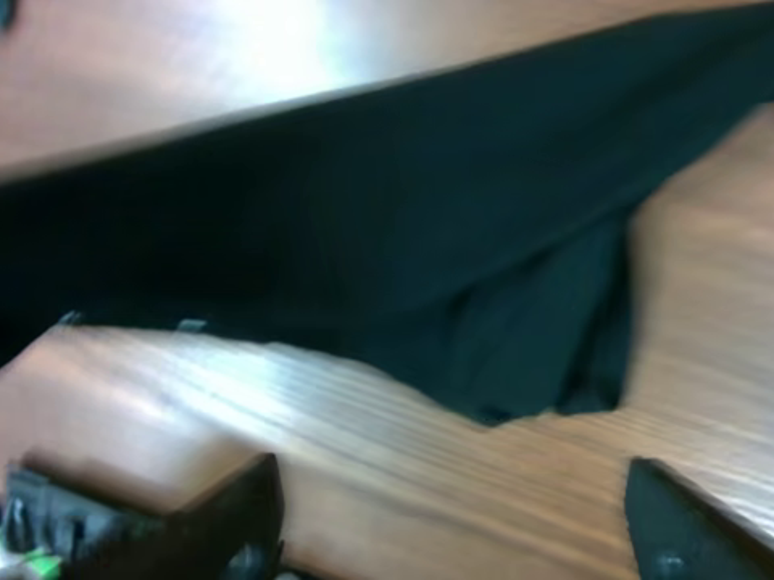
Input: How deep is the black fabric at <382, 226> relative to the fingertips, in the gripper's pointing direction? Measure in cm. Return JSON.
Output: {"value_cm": 27.3}
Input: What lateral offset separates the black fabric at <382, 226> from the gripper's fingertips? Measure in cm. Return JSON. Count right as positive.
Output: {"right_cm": -5.9}
